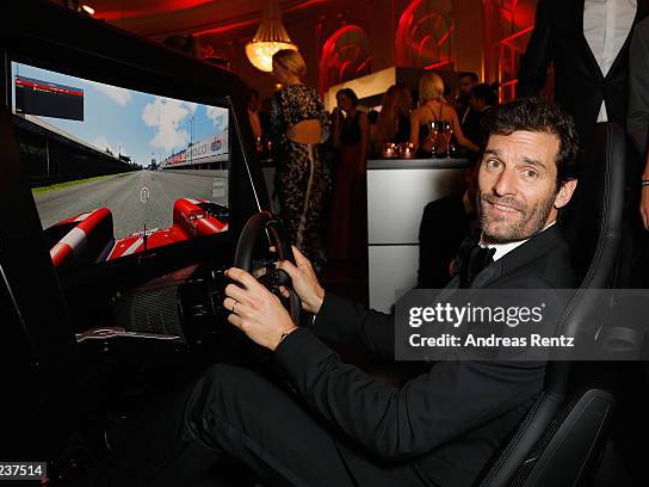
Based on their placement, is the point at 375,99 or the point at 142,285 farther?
the point at 375,99

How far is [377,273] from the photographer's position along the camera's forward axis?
3265mm

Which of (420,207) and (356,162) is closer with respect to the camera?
(420,207)

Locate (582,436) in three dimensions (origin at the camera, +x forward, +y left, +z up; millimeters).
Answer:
(803, -354, -264)

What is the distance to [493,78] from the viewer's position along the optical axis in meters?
6.73

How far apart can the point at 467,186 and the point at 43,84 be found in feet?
8.20

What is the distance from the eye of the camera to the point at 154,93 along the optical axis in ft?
4.35

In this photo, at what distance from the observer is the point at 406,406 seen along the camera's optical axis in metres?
1.01

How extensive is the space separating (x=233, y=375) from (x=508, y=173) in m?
0.70

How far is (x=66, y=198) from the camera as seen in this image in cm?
108

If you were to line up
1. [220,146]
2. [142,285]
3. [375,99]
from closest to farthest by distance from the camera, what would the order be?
[142,285], [220,146], [375,99]

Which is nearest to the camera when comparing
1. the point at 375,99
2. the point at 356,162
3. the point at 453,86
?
the point at 356,162

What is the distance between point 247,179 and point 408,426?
0.93 metres

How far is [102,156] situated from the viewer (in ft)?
3.88

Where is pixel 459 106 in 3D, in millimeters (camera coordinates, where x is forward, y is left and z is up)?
(5584, -1287, 1298)

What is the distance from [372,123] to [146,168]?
6.16 metres

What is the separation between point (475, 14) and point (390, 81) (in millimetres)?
1297

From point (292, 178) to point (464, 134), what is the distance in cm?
155

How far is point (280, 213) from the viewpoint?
446cm

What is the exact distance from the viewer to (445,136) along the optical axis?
10.7ft

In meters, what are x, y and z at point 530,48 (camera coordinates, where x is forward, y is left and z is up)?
(2.42, -0.85, 0.81)

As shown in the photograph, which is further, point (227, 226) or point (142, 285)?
point (227, 226)

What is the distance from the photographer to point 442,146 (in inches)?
131
